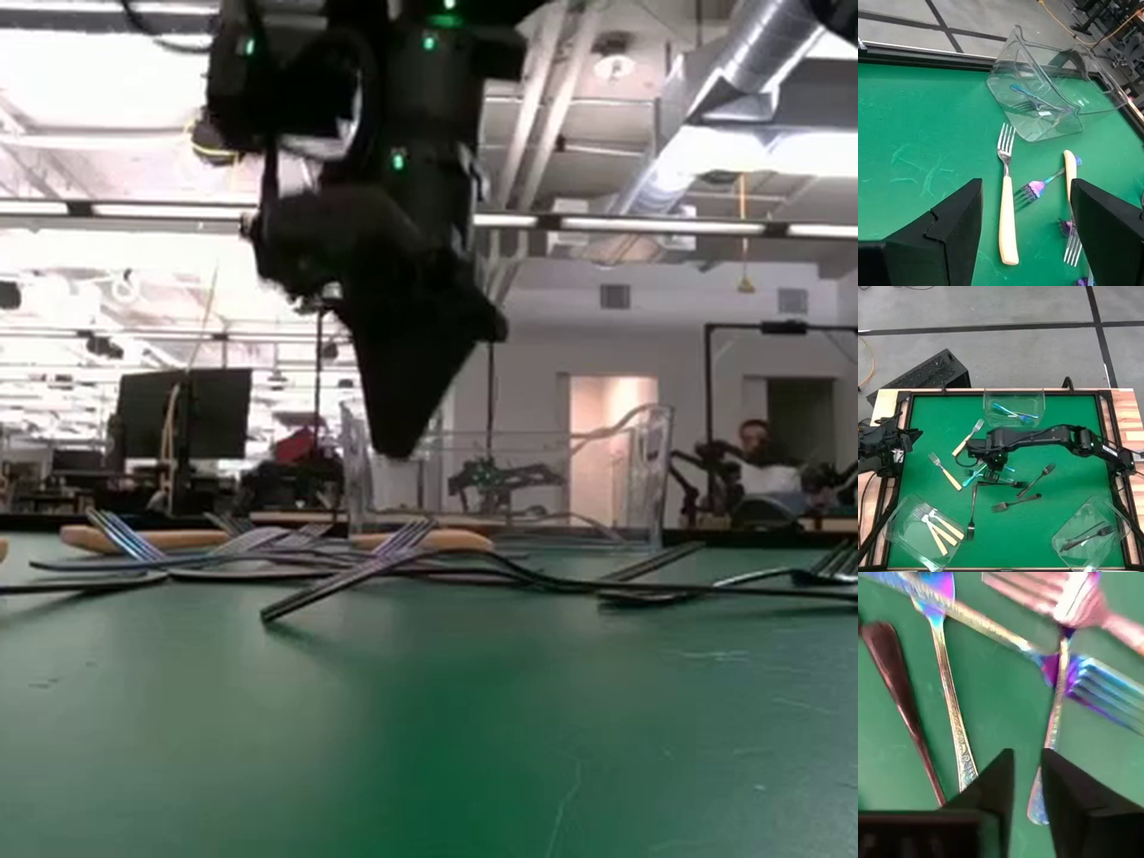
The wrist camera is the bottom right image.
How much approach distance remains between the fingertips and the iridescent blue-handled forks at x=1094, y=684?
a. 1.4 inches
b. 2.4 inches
b

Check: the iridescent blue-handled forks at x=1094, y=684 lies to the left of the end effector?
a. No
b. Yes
a

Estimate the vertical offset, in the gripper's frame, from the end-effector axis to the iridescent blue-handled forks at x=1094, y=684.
0.7 inches up

